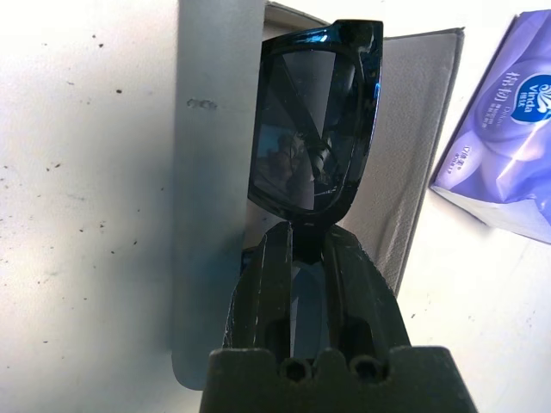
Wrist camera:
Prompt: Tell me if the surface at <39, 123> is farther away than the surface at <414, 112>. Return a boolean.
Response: False

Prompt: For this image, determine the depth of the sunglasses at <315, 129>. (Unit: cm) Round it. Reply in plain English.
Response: Approximately 11 cm.

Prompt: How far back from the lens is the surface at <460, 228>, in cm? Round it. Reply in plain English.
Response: Maybe 26 cm.

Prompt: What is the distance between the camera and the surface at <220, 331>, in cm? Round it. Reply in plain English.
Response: Estimated at 13 cm.

